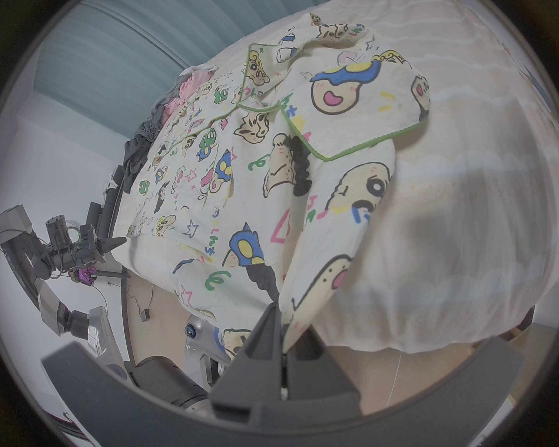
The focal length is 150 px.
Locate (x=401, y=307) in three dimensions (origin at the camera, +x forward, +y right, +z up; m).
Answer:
(0.065, 0.070, -0.048)

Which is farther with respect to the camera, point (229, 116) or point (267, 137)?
point (229, 116)

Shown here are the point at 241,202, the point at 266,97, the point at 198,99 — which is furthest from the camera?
the point at 198,99

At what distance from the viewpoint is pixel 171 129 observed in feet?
1.207

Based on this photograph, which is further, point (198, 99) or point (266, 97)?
point (198, 99)

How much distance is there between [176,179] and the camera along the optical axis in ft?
0.727

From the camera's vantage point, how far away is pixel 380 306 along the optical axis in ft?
0.230

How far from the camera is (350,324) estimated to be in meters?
0.076

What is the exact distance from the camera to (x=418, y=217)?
0.069m

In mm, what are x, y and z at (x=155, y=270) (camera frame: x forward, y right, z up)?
(214, -220, -83)

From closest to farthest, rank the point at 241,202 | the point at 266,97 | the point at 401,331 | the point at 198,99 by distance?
the point at 401,331 < the point at 241,202 < the point at 266,97 < the point at 198,99

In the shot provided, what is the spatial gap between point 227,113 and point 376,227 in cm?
22.8

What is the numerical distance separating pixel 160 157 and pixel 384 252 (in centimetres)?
45.4

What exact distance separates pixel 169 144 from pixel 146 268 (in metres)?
0.304

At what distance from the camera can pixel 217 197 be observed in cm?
14.6

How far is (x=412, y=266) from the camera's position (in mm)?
66

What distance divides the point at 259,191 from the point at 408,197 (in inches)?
4.01

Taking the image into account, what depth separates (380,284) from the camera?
73 millimetres

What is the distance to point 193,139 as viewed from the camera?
0.224 meters

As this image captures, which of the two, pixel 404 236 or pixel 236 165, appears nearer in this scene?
pixel 404 236

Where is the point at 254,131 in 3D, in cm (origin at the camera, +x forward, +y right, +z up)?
(13.4, -2.5, 9.1)

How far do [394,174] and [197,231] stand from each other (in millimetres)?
181

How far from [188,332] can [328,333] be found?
476 mm
